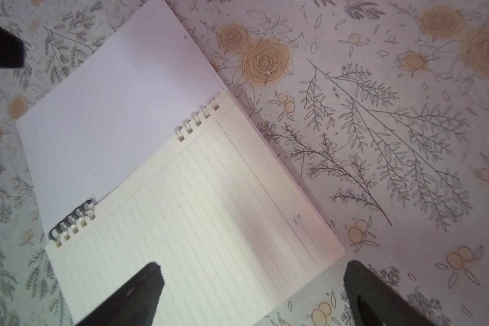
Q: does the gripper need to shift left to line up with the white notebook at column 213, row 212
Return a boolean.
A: true
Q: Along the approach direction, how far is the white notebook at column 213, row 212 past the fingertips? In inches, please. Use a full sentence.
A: The forward distance from the fingertips along the gripper's pointing direction to the white notebook at column 213, row 212 is 2.5 inches.
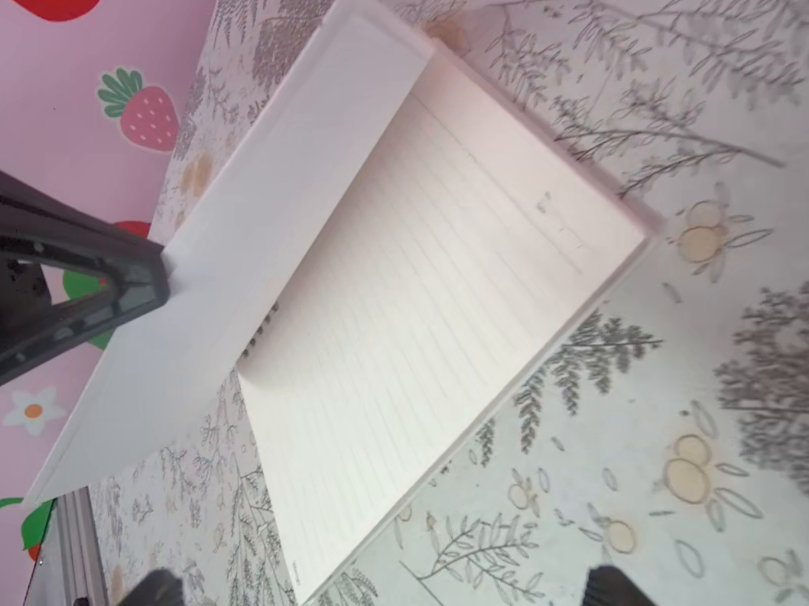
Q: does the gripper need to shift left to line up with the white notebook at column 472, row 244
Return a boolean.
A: false
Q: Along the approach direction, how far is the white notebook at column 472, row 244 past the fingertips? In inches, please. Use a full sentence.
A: The forward distance from the fingertips along the gripper's pointing direction to the white notebook at column 472, row 244 is 5.3 inches.
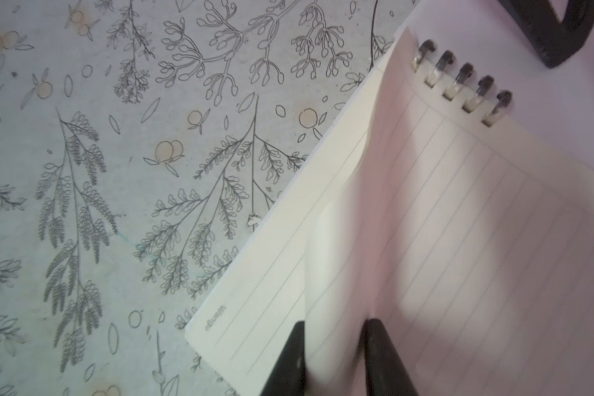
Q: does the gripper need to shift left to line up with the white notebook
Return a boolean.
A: false
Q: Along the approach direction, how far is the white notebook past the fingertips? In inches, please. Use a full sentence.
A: The forward distance from the fingertips along the gripper's pointing direction to the white notebook is 0.6 inches.
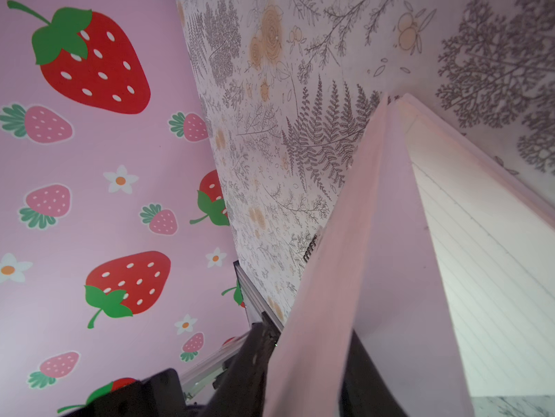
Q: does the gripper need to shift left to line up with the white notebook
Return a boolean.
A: false
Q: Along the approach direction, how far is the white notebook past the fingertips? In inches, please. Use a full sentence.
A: The forward distance from the fingertips along the gripper's pointing direction to the white notebook is 0.7 inches.
